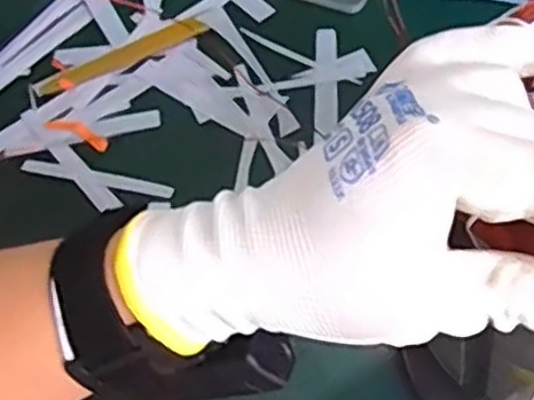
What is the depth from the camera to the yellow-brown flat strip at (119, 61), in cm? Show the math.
Opposite edges: (37, 96), (203, 22)
Physical size across the line of sight ≈ 12.3 cm
Size in the image = √((203 − 37)² + (96 − 22)²) = 182 px
Focal length ≈ 770 px
Depth = focal length × physical size ÷ size in the image = 770 × 12.3 ÷ 182 = 52.0 cm
